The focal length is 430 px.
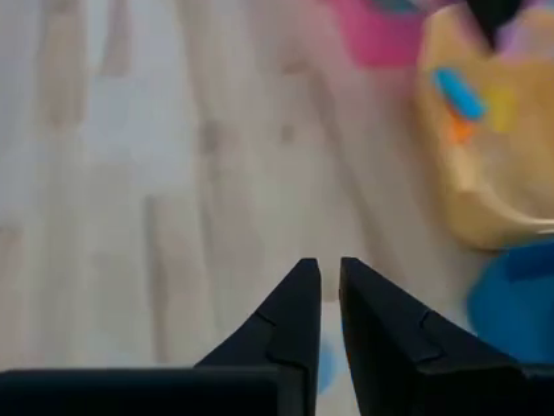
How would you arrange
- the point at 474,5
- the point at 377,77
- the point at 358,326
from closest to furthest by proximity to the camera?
1. the point at 358,326
2. the point at 474,5
3. the point at 377,77

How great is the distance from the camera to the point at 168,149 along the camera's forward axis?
36.7 centimetres

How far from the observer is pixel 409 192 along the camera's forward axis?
1.184 ft

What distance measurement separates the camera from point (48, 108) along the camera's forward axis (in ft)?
1.243

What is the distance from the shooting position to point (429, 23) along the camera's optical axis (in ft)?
1.143

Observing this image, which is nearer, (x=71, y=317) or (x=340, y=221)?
(x=71, y=317)

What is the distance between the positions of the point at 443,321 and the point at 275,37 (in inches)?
16.28

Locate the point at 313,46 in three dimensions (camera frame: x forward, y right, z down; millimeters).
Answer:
(434, 37, -163)

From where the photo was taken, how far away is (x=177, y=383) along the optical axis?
1.39 inches

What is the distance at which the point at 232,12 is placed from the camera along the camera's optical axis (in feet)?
1.477

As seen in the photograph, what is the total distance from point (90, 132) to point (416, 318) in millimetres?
358

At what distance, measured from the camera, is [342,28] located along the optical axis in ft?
1.463

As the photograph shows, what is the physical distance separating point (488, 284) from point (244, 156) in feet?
0.695

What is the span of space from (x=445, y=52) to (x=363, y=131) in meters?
0.104

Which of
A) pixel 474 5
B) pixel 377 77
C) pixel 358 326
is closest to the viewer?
pixel 358 326

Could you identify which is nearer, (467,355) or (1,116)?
(467,355)

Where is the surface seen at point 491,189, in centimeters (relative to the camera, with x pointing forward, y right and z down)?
(36.1, 18.5, -1.6)

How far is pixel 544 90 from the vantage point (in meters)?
0.395

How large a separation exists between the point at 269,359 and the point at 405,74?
415mm

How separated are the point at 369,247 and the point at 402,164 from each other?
0.287 ft

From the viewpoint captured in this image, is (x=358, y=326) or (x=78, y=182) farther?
(x=78, y=182)

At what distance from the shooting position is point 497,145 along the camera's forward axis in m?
0.382

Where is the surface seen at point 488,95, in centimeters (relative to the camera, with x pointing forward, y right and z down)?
(40.6, 20.5, -10.9)
